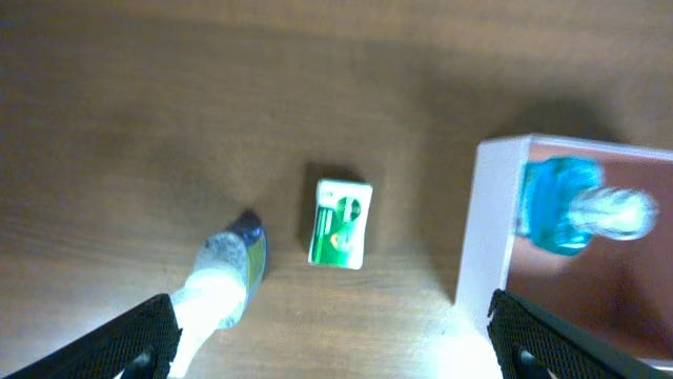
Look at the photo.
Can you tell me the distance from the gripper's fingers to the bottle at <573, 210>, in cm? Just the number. 22.7
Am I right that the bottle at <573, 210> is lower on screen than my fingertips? No
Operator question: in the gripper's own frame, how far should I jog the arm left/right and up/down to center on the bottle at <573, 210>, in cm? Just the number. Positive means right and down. [17.0, 4.8]
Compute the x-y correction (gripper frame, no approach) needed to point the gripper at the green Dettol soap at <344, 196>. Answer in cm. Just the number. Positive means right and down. [0.7, 8.9]
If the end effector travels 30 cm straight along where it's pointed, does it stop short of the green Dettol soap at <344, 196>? No
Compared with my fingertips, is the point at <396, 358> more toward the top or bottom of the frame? Bottom
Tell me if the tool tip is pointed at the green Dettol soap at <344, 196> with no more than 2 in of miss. No
